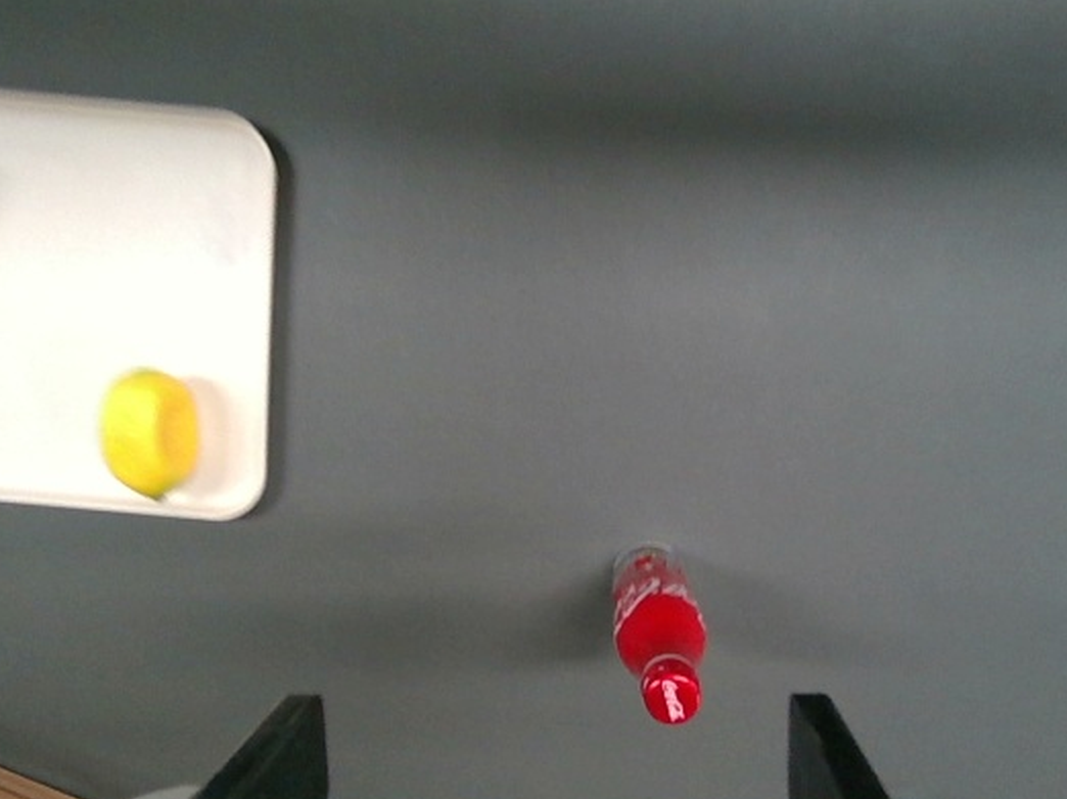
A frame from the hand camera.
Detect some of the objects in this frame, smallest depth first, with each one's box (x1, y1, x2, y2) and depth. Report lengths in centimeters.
red soda bottle: [613, 546, 705, 725]; 38.9 cm
yellow object: [100, 368, 200, 499]; 47.5 cm

